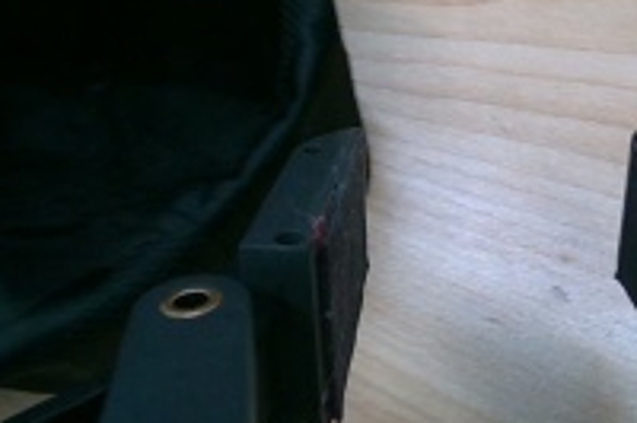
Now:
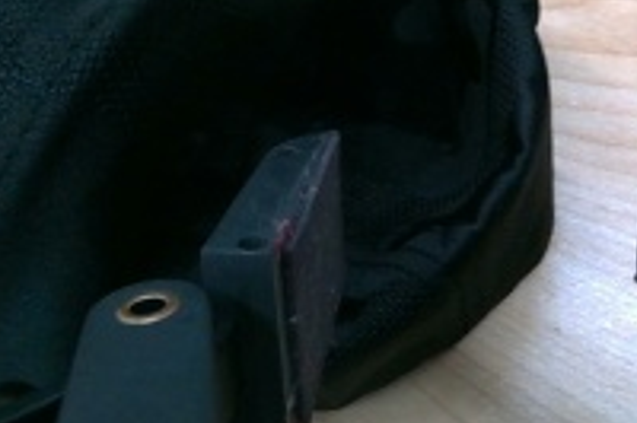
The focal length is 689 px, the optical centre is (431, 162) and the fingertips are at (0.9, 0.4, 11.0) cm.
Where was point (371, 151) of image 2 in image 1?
[168, 114]
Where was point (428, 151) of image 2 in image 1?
[237, 112]
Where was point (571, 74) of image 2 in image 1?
[398, 27]
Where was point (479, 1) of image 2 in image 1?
out of view
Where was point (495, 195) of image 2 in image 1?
[265, 147]
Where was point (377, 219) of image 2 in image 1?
[171, 185]
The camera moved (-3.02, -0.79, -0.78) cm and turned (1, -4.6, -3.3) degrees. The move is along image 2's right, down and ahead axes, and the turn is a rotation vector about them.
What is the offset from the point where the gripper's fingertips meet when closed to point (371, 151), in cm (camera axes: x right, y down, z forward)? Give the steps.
In image 1: (168, 114)
Lens distortion: small
With the camera's turn undone = (168, 114) rotated by (-1, 4.6, 3.3) degrees = (233, 114)
Parallax in x = 233 - 371 = -138 px
Pixels from centre = 233 - 431 = -198 px
Depth = (focal length * move right - pixels from centre * move ahead) / parallax = (689 * (-3.02) - (-198) * (-0.78)) / (-138) = (-2080.78 - 154.44) / (-138) = -2235.22 / (-138) = 16.2 cm
Right of the camera = (x - centre x) * depth / focal length = (371 - 431) * 16.2 / 689 = -1.4 cm
Down from the camera = (y - centre y) * depth / focal length = (151 - 162) * 16.2 / 689 = -0.3 cm
Offset = (right, down, depth) - fingertips = (-1.4, -0.3, 16.2) - (0.9, 0.4, 11.0) = (-2.3, -0.7, 5.2) cm
Is that point where the fingertips would close? no
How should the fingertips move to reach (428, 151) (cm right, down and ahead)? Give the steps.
In image 1: (237, 112)
Lens distortion: small
With the camera's turn undone = (237, 112) rotated by (-1, 4.6, 3.3) degrees = (298, 116)
Parallax in x = 298 - 428 = -130 px
Pixels from centre = 298 - 431 = -133 px
Depth = (focal length * move right - pixels from centre * move ahead) / parallax = (689 * (-3.02) - (-133) * (-0.78)) / (-130) = (-2080.78 - 103.74) / (-130) = -2184.52 / (-130) = 16.8 cm
Right of the camera = (x - centre x) * depth / focal length = (428 - 431) * 16.8 / 689 = -0.1 cm
Down from the camera = (y - centre y) * depth / focal length = (151 - 162) * 16.8 / 689 = -0.3 cm
Offset = (right, down, depth) - fingertips = (-0.1, -0.3, 16.8) - (0.9, 0.4, 11.0) = (-1.0, -0.7, 5.8) cm
Is that point where the fingertips would close? no
